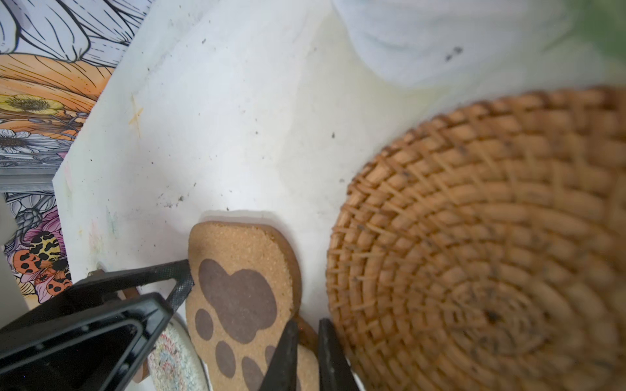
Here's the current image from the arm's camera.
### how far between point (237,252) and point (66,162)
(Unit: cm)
Estimated: 46.8 centimetres.

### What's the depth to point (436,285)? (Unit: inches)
It's about 2.5 inches away.

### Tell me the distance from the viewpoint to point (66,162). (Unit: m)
It's 0.377 metres away.

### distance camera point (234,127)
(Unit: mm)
Roughly 115 millimetres from the viewpoint.

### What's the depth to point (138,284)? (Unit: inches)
The camera is 5.8 inches from point (138,284).

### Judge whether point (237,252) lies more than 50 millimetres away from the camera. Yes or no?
yes

